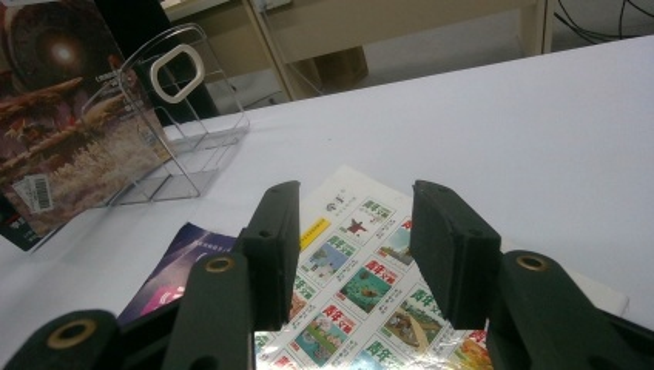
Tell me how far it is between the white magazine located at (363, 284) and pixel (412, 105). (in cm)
24 centimetres
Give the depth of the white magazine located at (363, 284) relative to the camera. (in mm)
193 millimetres
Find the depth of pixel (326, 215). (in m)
0.24 metres
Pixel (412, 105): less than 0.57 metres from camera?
yes
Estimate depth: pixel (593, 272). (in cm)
18 centimetres
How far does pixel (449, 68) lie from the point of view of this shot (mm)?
1821 millimetres
